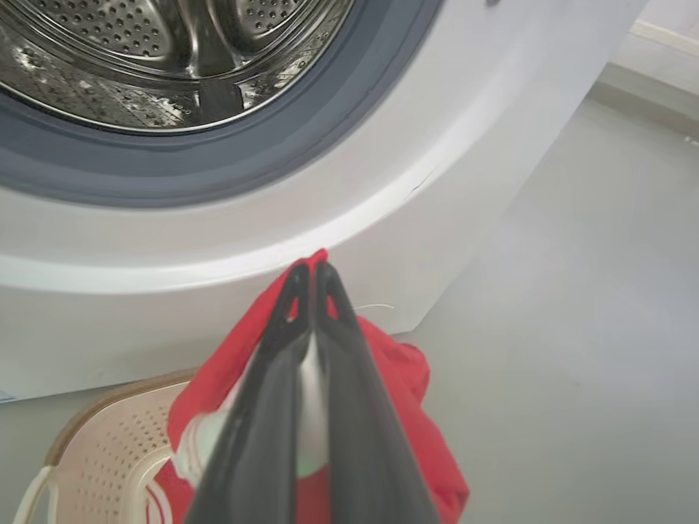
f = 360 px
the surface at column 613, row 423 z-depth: 57.0 centimeters
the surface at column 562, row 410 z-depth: 56.8 centimeters
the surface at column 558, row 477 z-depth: 50.7 centimeters
